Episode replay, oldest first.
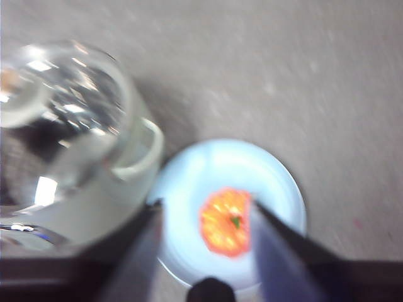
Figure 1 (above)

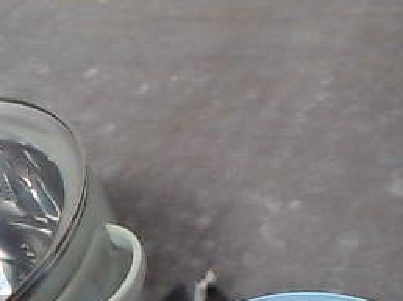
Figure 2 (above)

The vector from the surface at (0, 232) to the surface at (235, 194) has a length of 177 mm.
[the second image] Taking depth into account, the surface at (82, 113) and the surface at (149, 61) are 98 mm apart.
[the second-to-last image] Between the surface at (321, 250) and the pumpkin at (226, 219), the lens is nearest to the surface at (321, 250).
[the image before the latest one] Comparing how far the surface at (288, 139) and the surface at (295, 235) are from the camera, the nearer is the surface at (295, 235).
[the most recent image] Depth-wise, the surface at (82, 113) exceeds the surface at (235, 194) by 141 mm.
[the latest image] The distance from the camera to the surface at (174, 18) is 801 mm.
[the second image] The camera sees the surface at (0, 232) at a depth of 468 mm.
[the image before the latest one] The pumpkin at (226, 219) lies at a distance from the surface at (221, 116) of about 196 mm.
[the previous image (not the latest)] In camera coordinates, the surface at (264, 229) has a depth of 102 mm.
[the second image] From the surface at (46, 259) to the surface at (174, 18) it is 516 mm.
